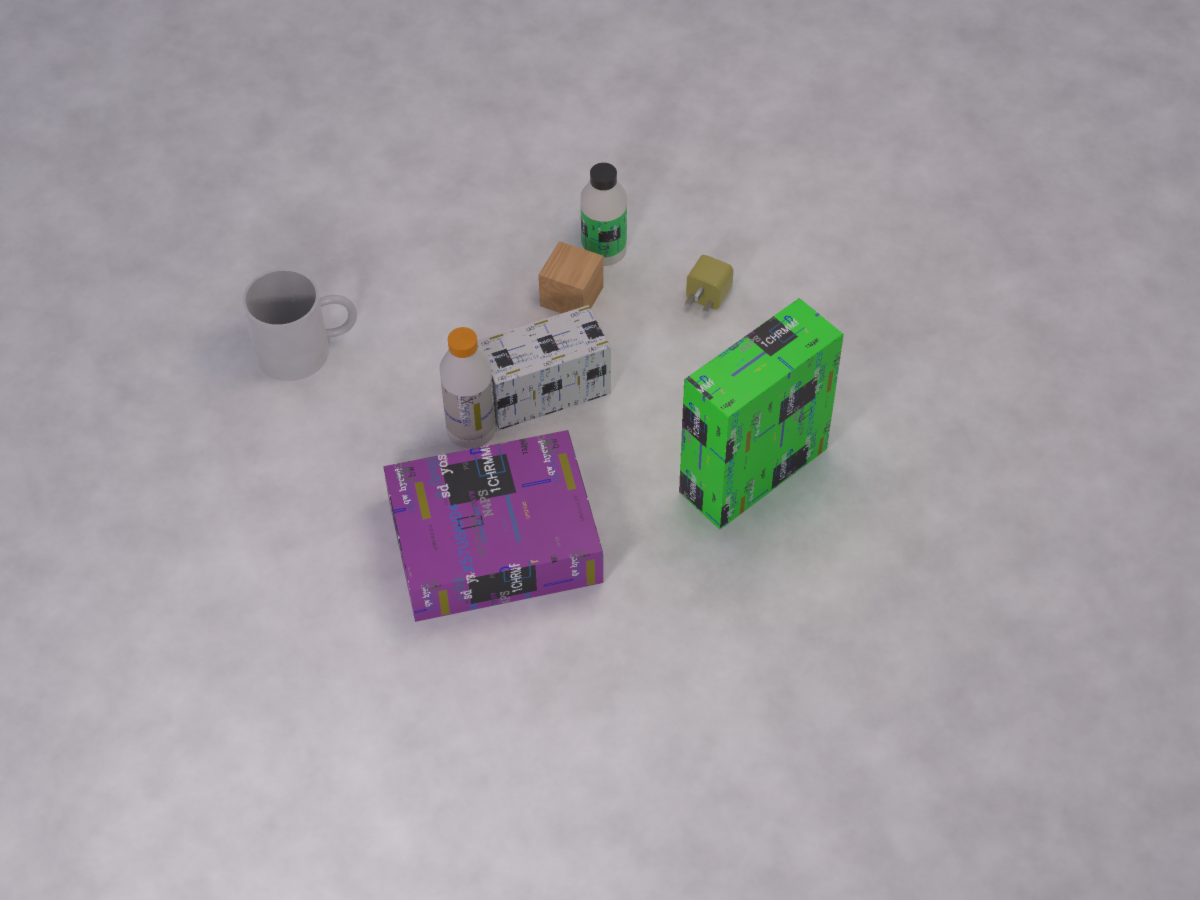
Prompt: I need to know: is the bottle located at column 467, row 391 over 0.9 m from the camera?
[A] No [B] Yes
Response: B

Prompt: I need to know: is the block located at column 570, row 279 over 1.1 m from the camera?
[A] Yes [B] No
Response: A

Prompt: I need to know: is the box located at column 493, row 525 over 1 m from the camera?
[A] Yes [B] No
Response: A

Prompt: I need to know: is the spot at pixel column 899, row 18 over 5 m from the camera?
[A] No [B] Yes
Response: A

